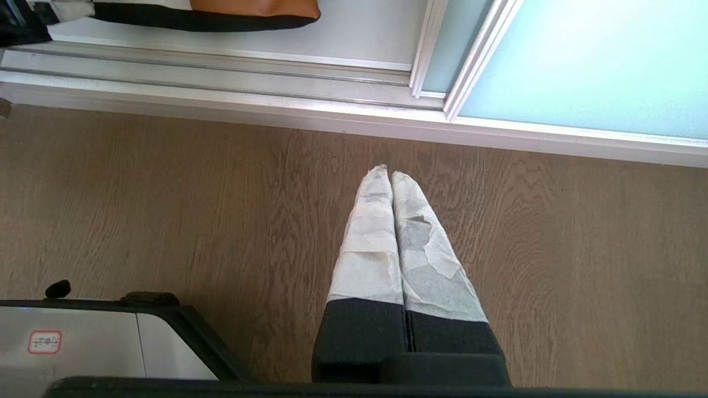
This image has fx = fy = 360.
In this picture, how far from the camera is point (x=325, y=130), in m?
0.665 metres

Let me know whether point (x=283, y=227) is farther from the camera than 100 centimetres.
no

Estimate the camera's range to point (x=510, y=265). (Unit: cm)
62.0 centimetres

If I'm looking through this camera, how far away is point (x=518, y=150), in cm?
65.7 centimetres

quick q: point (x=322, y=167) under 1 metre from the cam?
yes

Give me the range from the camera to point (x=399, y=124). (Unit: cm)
62.1 centimetres

